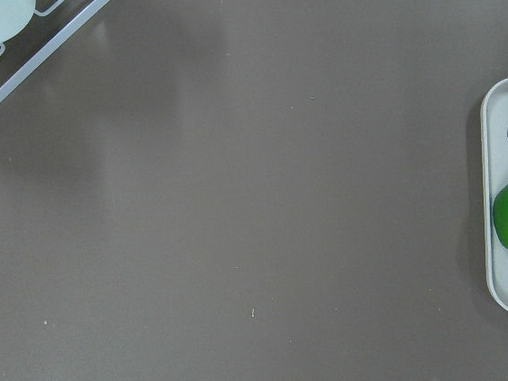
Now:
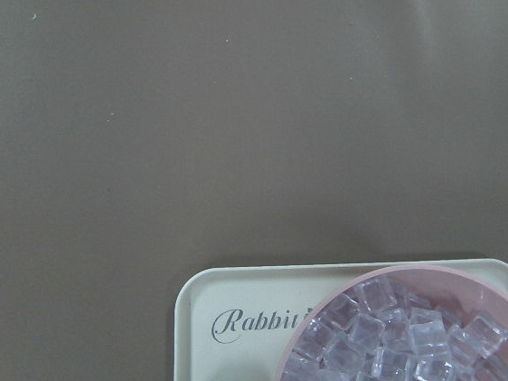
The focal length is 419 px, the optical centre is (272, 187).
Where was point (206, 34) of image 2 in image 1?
out of view
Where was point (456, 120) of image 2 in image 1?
out of view
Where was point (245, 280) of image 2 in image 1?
out of view
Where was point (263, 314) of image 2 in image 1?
out of view
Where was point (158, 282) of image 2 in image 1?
[458, 92]
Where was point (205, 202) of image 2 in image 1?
[496, 24]
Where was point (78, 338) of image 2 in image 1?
[392, 136]
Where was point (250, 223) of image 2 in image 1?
out of view
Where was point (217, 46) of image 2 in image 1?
out of view
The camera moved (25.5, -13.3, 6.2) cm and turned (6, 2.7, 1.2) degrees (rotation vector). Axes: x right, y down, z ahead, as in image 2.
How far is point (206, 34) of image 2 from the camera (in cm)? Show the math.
Same point in image 1: out of view, so can't triangulate
Depth by eye ≈ 39.6 cm
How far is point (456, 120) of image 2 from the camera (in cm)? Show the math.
Same point in image 1: out of view, so can't triangulate
Depth by eye ≈ 40.1 cm
